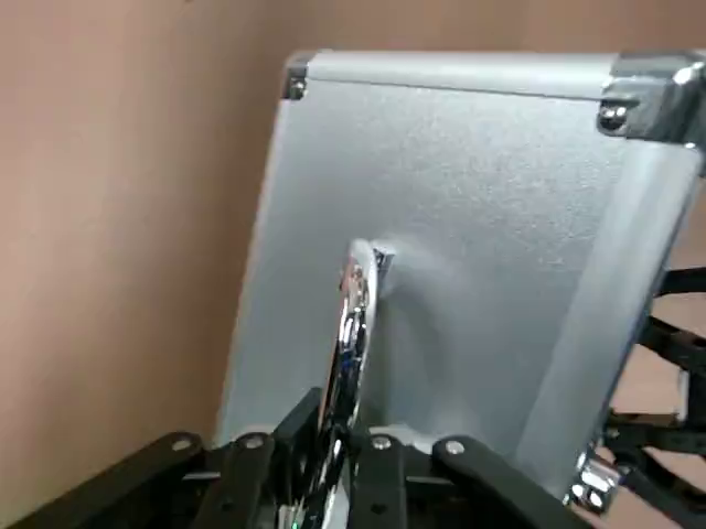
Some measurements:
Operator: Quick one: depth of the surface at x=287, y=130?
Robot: Approximately 6.6 inches
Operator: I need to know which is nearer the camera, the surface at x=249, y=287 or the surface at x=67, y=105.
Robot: The surface at x=249, y=287
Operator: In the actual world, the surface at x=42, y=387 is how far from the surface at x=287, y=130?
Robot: Approximately 14.7 inches
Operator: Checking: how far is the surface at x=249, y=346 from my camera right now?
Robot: Approximately 7.2 inches
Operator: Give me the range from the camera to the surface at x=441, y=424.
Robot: Approximately 5.5 inches
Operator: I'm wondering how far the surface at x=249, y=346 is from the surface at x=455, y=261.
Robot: Approximately 3.8 inches
